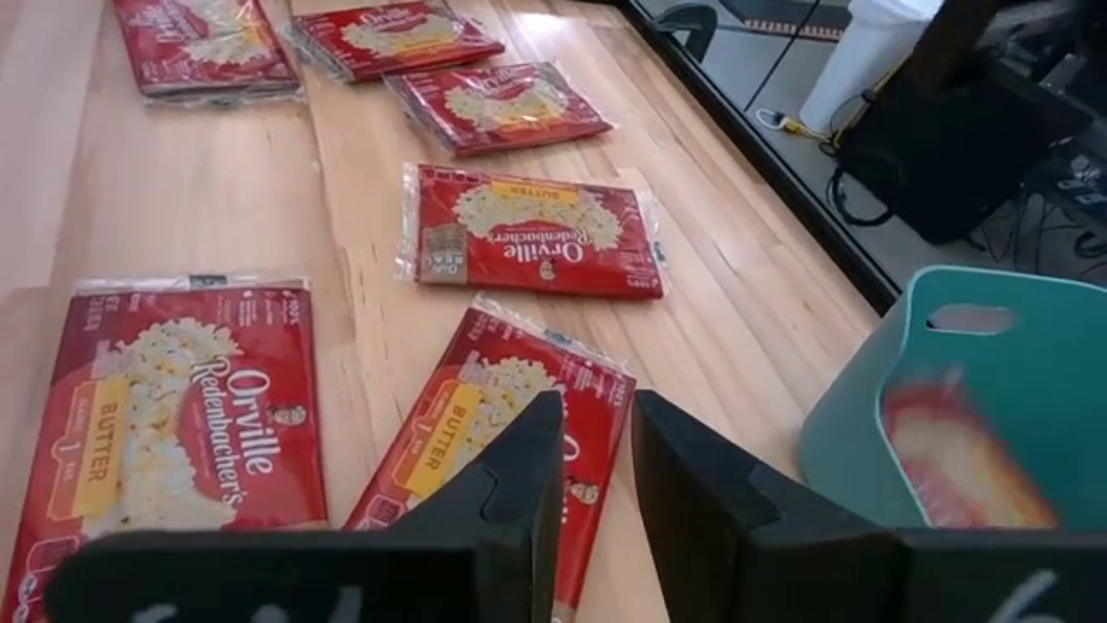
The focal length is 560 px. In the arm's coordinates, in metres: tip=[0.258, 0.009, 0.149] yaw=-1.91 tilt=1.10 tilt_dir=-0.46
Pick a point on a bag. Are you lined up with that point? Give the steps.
Bag: at (476, 424)
Spot straight below the gripper: (482, 620)
Gap right in the image ≈ -0.012 m
Gap up in the image ≈ 0.082 m
Image right, in the arm's axes = (cos(yaw), sin(yaw)) = (cos(-1.91), sin(-1.91)) = (-0.333, -0.943)
Image up, in the arm's axes = (-sin(yaw), cos(yaw)) = (0.943, -0.333)
Move = gap right · image right + gap up · image up = -0.012 · (-0.333, -0.943) + 0.082 · (0.943, -0.333) = (0.081, -0.016) m
Goal = tip + move = (0.258, 0.009) + (0.081, -0.016) = (0.339, -0.007) m
Distance to move = √(0.081² + (-0.016)²) = 0.083 m
Lined up (within 0.02 m)? 0.083 ≥ 0.02, so no
